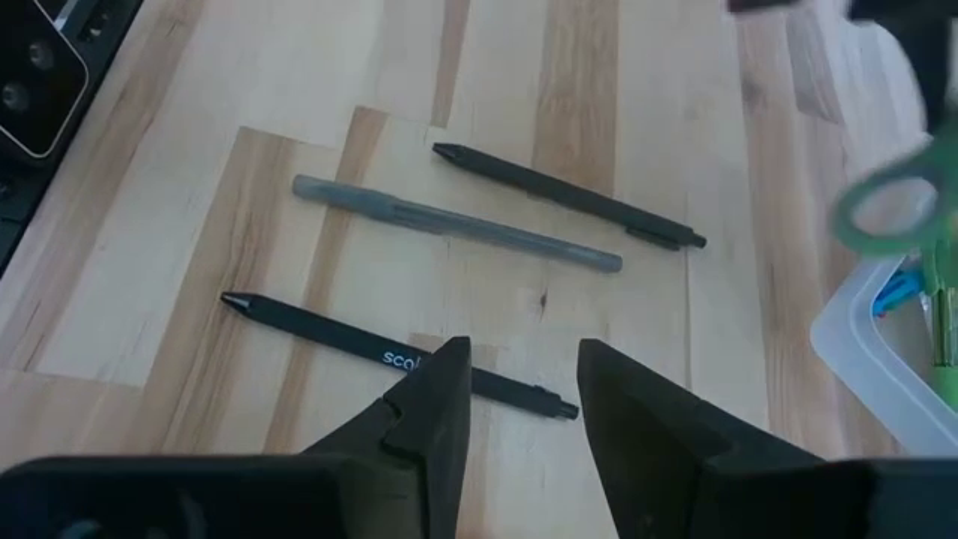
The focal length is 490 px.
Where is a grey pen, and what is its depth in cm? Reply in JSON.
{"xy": [370, 202], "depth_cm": 20.7}
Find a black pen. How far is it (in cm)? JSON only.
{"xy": [650, 226], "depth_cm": 24.0}
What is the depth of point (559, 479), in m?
0.195
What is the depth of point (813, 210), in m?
0.286
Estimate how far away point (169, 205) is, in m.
0.187
